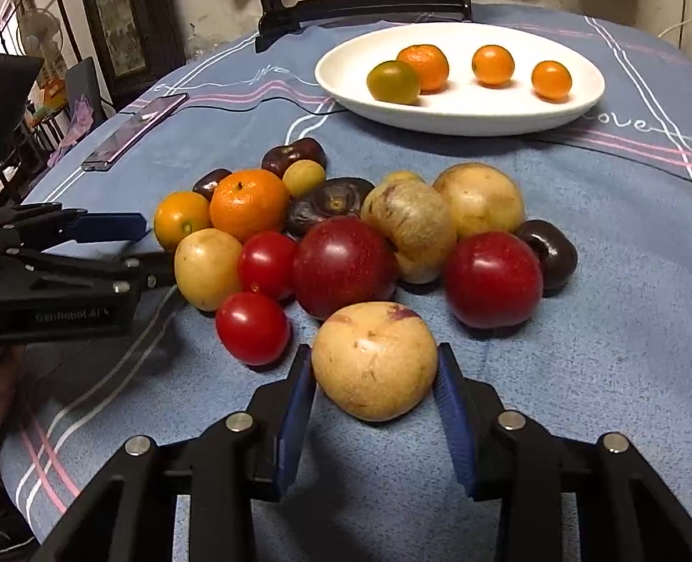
- At what distance from the camera does pixel (205,224) appear?
- Depth: 17.8 cm.
- At what distance from the camera does pixel (366,104) appear?
- Depth: 20.9 cm.
- At what distance from the camera does pixel (316,197) appear?
- Depth: 17.4 cm.
- At what distance from the camera does pixel (519,63) appear?
- Depth: 28.0 cm.
- At what distance from the camera does pixel (419,415) appear?
- Depth: 11.8 cm.
- At what distance from the camera does pixel (287,100) appear?
- Depth: 28.4 cm.
- Roughly how far is pixel (205,224) from pixel (419,415) in the actual scene?
- 14.0 cm or so.
